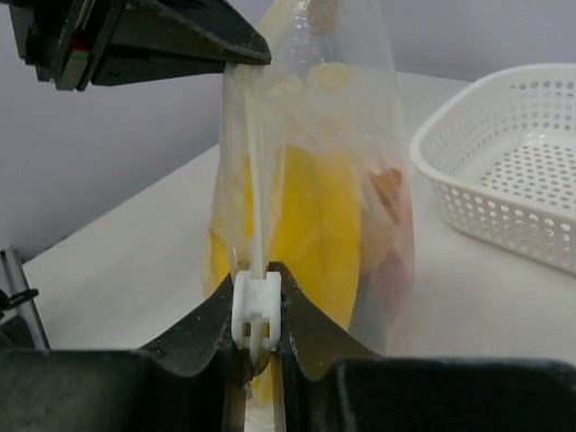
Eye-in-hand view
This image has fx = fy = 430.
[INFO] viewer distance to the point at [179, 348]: 7.7 cm
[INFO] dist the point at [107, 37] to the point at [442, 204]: 35.8 cm
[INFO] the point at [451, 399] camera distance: 3.3 cm
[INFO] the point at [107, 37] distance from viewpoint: 16.0 cm
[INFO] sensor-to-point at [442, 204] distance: 43.6 cm
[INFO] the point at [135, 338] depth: 46.1 cm
